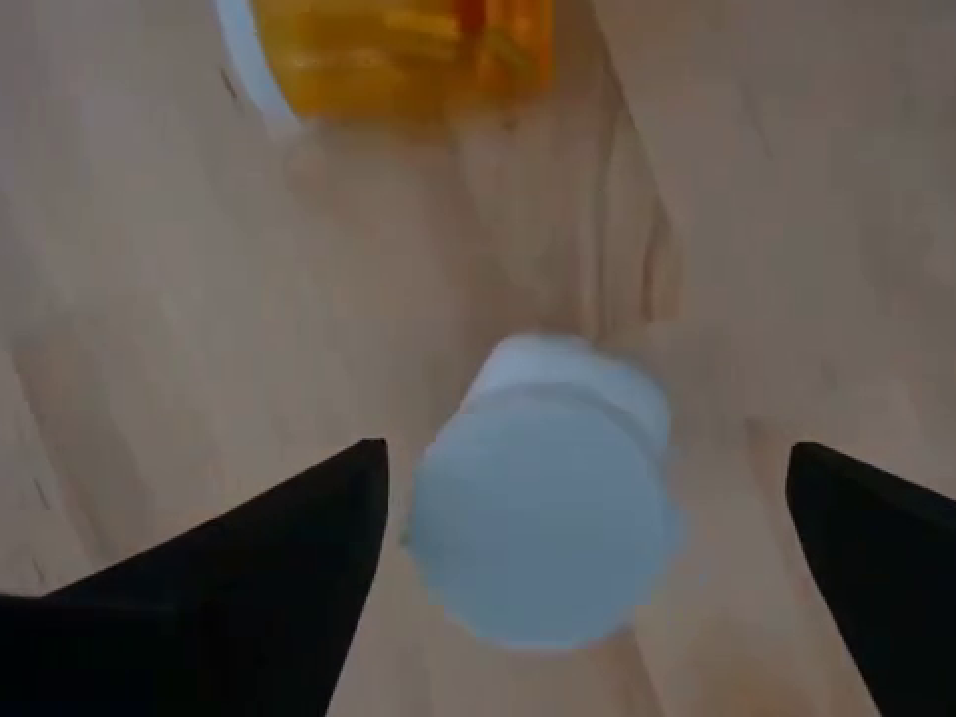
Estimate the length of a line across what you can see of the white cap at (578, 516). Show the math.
Actual size: about 4.0 cm
Opposite edges: (442, 426), (664, 573)
Apparent size = sqrt((664 - 442)^2 + (573 - 426)^2) = 266 px
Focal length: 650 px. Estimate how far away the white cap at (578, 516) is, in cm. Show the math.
Depth = focal length * actual size / apparent size = 650 * 4.0 / 266 = 9.8 cm
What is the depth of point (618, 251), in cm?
17.3
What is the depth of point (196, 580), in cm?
6.1
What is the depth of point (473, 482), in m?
0.09
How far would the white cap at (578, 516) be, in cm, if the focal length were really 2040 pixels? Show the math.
Depth = focal length * actual size / apparent size = 2040 * 4.0 / 266 = 30.7 cm
